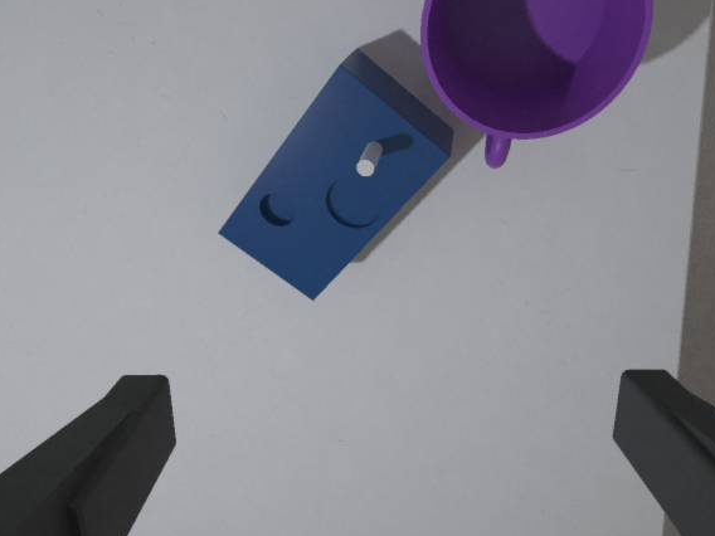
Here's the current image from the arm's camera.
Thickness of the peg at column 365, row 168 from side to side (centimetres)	0.9
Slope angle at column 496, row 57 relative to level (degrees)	0
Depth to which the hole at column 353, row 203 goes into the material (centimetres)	0.4
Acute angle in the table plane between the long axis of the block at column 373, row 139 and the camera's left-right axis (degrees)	53
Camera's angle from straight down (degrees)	35
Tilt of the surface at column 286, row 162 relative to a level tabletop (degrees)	0
